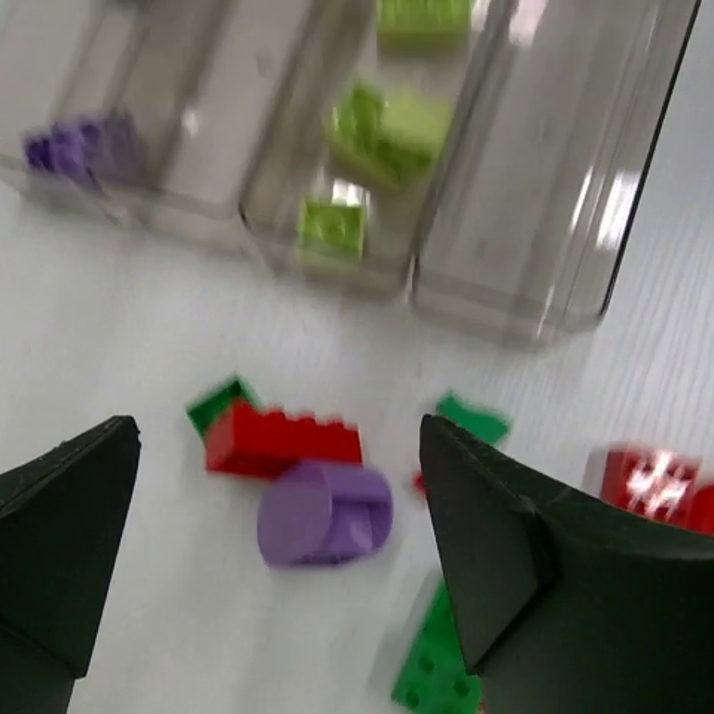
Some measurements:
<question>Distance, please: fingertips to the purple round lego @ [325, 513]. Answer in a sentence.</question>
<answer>The distance from the fingertips to the purple round lego @ [325, 513] is 9.3 centimetres.</answer>
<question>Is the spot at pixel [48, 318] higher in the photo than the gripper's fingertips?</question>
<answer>Yes.</answer>
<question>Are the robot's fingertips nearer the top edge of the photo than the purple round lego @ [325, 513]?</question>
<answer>Yes.</answer>
